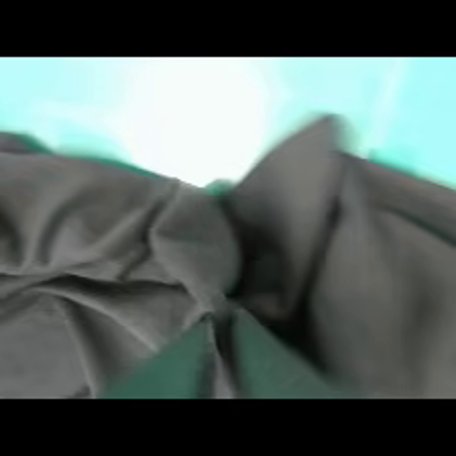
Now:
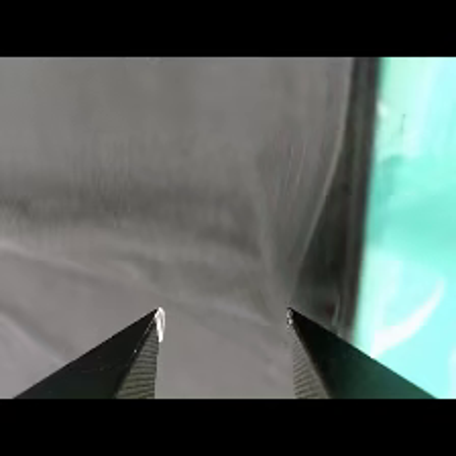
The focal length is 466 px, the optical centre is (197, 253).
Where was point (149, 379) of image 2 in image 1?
on the gripper
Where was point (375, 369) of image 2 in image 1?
on the gripper
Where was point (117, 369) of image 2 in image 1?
on the gripper
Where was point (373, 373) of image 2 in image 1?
on the gripper
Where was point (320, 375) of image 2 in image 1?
on the gripper
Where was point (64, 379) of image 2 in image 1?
on the gripper
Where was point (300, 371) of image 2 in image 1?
on the gripper
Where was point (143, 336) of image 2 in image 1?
on the gripper
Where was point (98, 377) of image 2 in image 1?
on the gripper
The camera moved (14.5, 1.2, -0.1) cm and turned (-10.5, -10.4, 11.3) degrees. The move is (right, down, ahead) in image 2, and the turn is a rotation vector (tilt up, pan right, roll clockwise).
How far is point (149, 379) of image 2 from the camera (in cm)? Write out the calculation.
Match in image 1: it moves with the camera, so can't triangulate
Estimated depth ≈ 15.1 cm
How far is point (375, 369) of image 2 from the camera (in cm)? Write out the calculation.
Match in image 1: it moves with the camera, so can't triangulate
Estimated depth ≈ 11.6 cm
